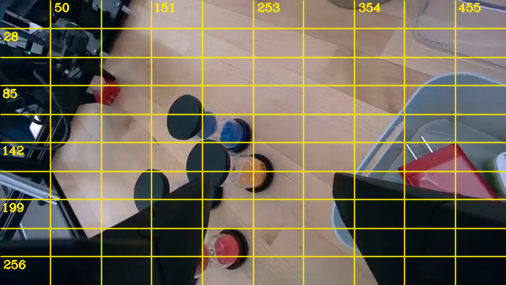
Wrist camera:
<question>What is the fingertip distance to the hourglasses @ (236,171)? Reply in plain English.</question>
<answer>The gap is 5.6 inches.</answer>
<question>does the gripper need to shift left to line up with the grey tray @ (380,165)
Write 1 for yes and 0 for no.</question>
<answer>0</answer>
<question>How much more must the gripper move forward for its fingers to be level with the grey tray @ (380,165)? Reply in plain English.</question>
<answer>4.0 inches from the fingertips.</answer>
